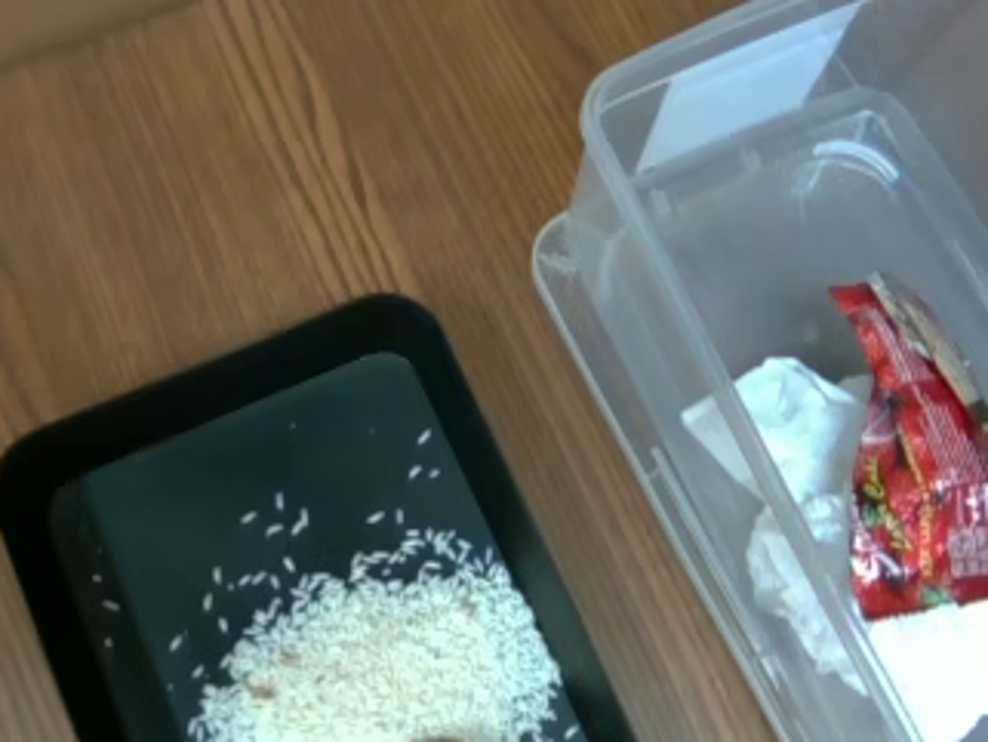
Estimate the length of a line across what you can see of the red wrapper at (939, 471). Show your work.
Real span ≈ 12.2 cm
Edges: (908, 297), (963, 600)
Span in pixels = sqrt((963 - 908)^2 + (600 - 297)^2) = 308 px
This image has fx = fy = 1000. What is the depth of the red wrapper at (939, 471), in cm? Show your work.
Distance = focal length * real span / span in pixels = 1000 * 12.2 / 308 = 39.6 cm
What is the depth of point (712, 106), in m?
0.393
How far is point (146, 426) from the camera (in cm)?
41.8
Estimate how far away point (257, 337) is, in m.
0.432
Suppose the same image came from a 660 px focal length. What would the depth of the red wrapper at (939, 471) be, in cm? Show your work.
Distance = focal length * real span / span in pixels = 660 * 12.2 / 308 = 26.1 cm
